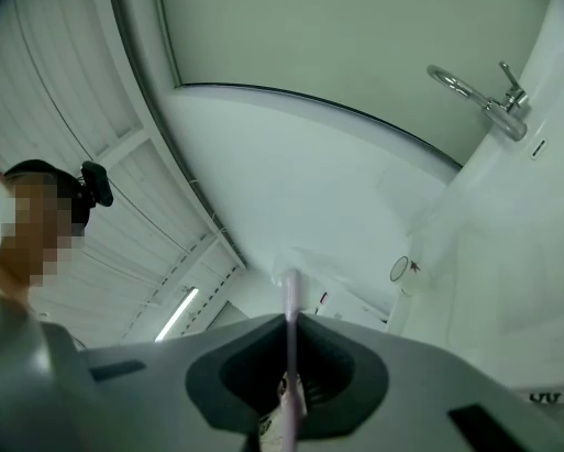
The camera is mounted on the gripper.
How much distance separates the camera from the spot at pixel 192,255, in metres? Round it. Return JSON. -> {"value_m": 2.6}
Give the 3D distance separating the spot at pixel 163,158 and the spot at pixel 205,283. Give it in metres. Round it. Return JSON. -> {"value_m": 2.9}
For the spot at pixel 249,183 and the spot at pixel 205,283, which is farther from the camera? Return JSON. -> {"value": "spot at pixel 205,283"}
